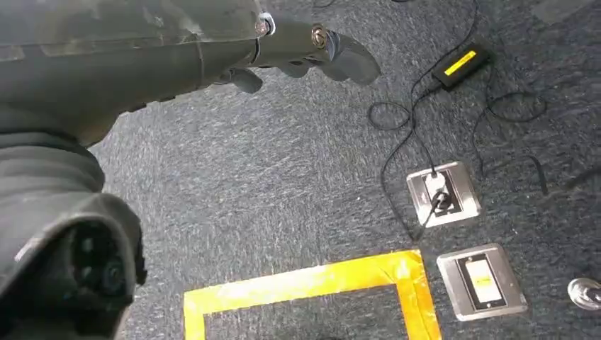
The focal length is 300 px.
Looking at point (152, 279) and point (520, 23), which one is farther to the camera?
point (152, 279)

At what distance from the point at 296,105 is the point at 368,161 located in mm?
252

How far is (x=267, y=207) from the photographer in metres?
0.744

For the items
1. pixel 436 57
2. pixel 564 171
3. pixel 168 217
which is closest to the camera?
pixel 564 171

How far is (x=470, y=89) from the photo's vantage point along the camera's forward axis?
0.638 meters

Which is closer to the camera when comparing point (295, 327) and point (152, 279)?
point (295, 327)

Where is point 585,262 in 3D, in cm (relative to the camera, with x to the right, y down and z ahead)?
(45.9, 15.0, 49.2)

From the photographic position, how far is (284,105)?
0.809 m

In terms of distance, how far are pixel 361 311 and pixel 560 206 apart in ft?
1.328

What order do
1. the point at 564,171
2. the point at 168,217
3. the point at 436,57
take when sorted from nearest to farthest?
the point at 564,171 → the point at 436,57 → the point at 168,217

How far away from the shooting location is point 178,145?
0.916 metres

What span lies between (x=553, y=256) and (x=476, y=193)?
154mm

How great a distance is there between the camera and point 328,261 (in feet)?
2.135

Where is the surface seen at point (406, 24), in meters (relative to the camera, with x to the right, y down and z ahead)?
(0.247, -0.359, 0.738)

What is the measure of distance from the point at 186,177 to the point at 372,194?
0.534 metres

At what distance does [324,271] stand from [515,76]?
0.563m

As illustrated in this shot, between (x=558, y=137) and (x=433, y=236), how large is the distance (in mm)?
294

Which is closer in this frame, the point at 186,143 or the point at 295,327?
the point at 295,327

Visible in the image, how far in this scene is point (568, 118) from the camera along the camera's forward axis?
55.6 centimetres

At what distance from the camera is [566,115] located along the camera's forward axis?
22.00 inches

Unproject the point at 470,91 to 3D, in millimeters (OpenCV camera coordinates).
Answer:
(348, -168, 637)

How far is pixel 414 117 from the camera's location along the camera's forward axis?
0.668m

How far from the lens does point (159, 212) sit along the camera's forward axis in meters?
0.873
